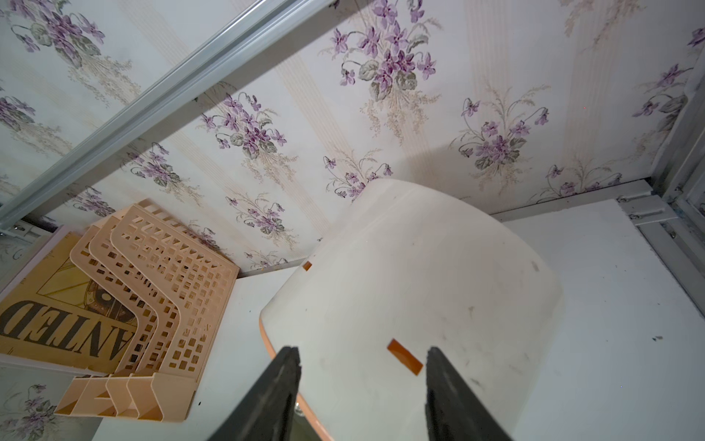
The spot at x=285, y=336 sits 7 in from the camera.
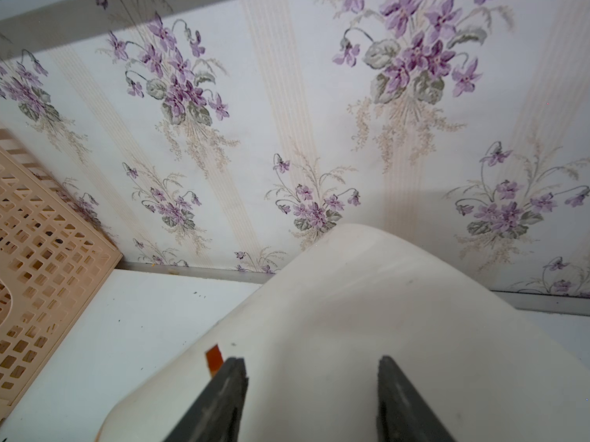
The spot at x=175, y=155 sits 14 in from the camera.
